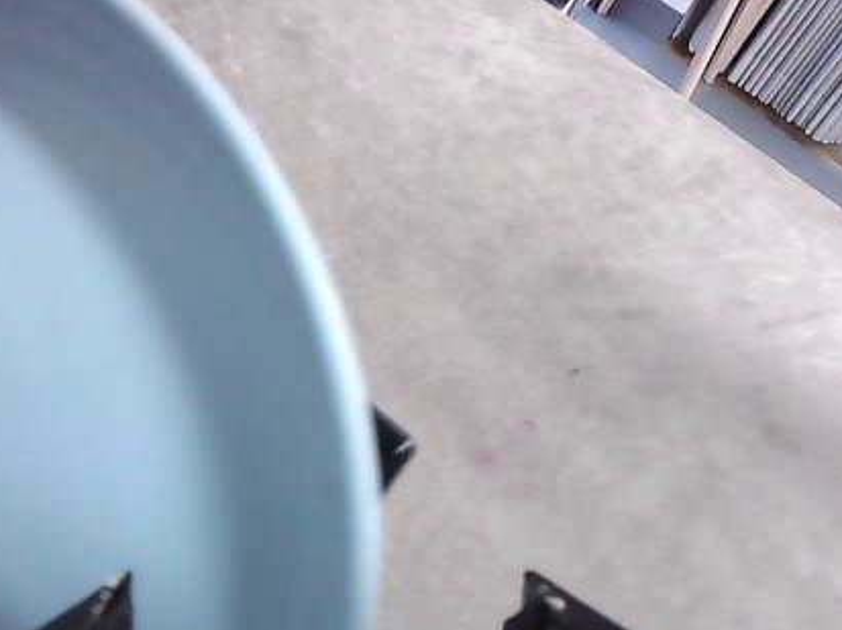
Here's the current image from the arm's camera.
[request] Compared with the jaws, is the pale plate at <7, 337> on the left or the right?
[A] left
[B] right
[reply] A
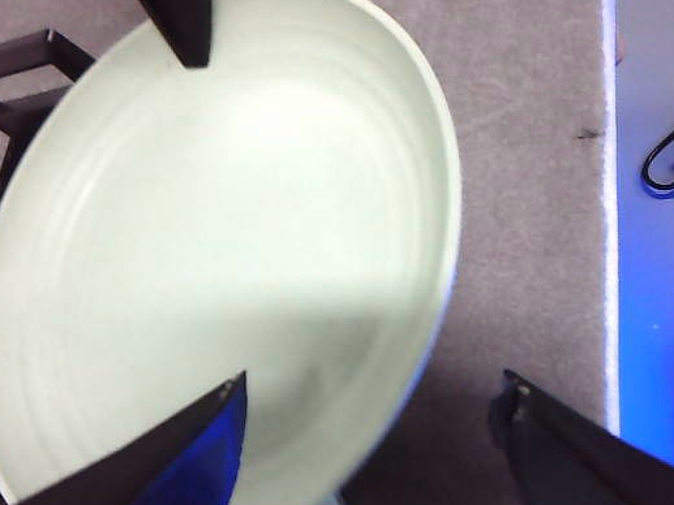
[request] Compared with the jaws, is the pale plate at <249, 212> on the left or the right?
[A] left
[B] right
[reply] A
